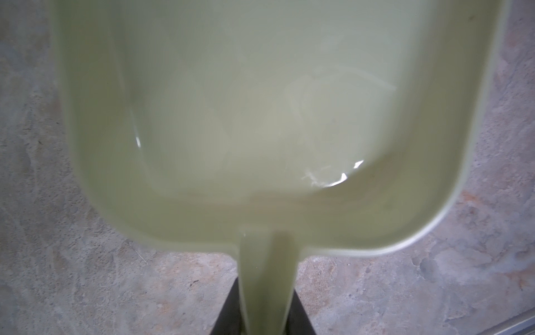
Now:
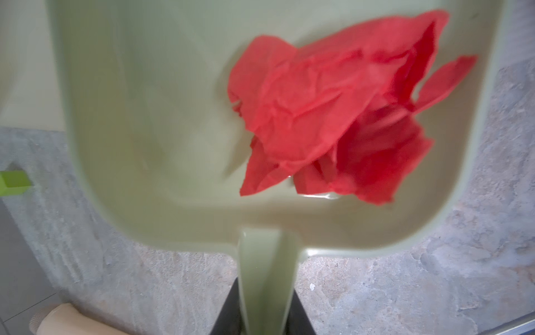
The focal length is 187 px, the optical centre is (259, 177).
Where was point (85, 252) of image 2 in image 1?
out of view
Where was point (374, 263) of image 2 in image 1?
[367, 270]
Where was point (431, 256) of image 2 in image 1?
[432, 261]
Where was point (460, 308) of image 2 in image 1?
[447, 318]
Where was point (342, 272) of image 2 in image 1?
[326, 281]
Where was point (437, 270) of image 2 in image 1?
[435, 277]
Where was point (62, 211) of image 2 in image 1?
out of view
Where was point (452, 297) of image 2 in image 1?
[443, 306]
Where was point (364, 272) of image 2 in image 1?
[353, 281]
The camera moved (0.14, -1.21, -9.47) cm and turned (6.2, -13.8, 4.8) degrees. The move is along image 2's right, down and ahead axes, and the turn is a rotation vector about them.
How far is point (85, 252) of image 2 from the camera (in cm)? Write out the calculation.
Same point in image 1: out of view, so can't triangulate
Depth ≈ 32.1 cm
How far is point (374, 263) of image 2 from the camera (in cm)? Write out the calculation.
Same point in image 1: (367, 270)
Lens distortion: small, but non-square pixels can throw off triangulation
Depth ≈ 22.7 cm
